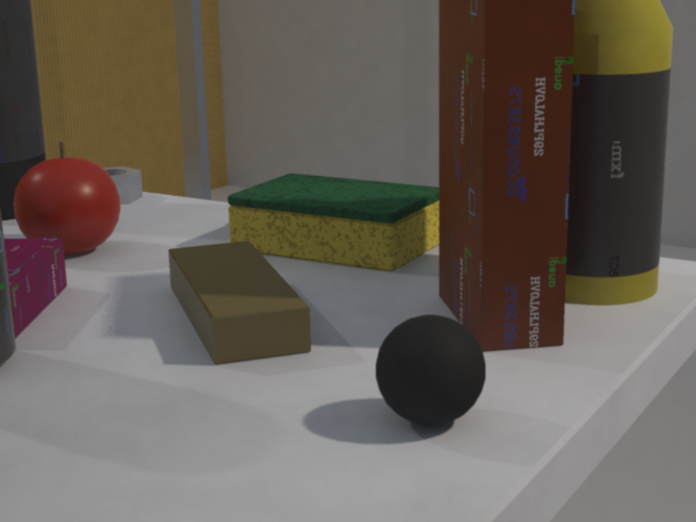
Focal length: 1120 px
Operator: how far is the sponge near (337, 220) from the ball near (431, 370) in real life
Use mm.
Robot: 241 mm
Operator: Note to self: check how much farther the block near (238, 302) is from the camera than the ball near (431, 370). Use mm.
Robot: 101 mm
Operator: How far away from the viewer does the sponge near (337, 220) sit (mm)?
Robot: 644 mm
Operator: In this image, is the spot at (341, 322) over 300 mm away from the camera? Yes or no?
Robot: yes
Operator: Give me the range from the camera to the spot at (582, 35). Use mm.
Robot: 538 mm
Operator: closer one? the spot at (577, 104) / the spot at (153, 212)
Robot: the spot at (577, 104)
